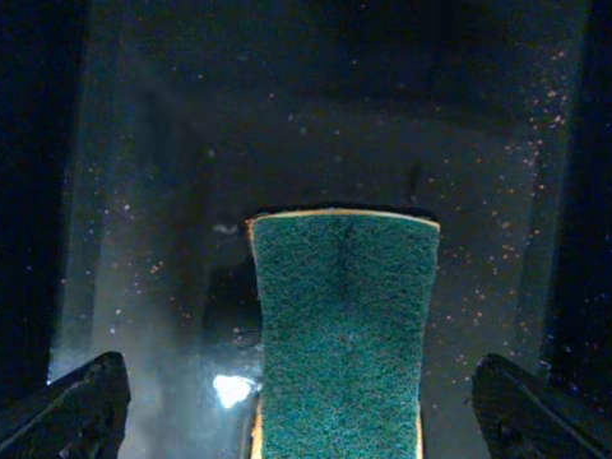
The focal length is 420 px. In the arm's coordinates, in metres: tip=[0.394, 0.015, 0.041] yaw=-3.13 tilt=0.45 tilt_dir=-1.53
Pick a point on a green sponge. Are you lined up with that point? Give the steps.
Green sponge: at (344, 260)
Spot straight below the gripper: (299, 332)
Offset right in the picture ≈ 0.014 m
Offset up in the picture ≈ 0.024 m
Picture right, in the arm's axes = (cos(yaw), sin(yaw)) = (cos(-3.13), sin(-3.13)) = (-1.000, -0.012)
Picture up, in the arm's axes = (-sin(yaw), cos(yaw)) = (0.012, -1.000)
Move = offset right · picture right + offset up · picture up = 0.014 · (-1.000, -0.012) + 0.024 · (0.012, -1.000) = (-0.014, -0.024) m
Target = tip + move = (0.394, 0.015) + (-0.014, -0.024) = (0.380, -0.009) m
Distance to move = √((-0.014)² + (-0.024)²) = 0.028 m
Lined up (within 0.02 m)? 0.028 ≥ 0.02, so no
